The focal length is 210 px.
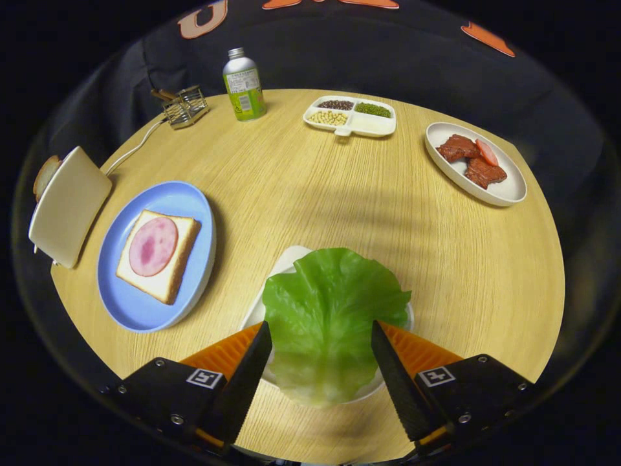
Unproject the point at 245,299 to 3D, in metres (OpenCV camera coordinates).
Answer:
(-0.064, 0.074, 0.190)

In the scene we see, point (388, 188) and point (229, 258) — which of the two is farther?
point (388, 188)

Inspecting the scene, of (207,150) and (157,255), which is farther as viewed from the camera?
(207,150)

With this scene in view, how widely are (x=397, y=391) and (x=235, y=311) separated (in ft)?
0.54

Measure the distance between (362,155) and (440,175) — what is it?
0.12 metres

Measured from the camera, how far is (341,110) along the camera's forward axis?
1.042ft

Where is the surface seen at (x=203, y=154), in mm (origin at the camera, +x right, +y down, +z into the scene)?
(-191, -161, 319)

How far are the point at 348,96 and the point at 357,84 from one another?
0.12 meters

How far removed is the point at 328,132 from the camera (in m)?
0.31

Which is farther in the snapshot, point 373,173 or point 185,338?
point 373,173

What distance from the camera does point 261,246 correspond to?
21.8cm

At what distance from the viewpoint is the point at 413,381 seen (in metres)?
0.06

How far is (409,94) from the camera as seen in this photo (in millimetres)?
400

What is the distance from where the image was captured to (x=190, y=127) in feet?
1.29

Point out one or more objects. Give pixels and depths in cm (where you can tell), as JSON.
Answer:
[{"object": "oval white dish", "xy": [507, 191]}, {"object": "toaster", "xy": [69, 213]}, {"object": "blue plate", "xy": [125, 298]}, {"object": "round wooden table", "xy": [303, 188], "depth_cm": 25.4}, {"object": "lettuce leaf", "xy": [326, 310], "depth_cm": 13.7}, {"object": "divided tray", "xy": [378, 125], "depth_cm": 29.2}]

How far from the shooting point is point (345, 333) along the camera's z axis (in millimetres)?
131

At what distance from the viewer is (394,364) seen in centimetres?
8.2

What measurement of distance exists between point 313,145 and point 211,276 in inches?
9.65
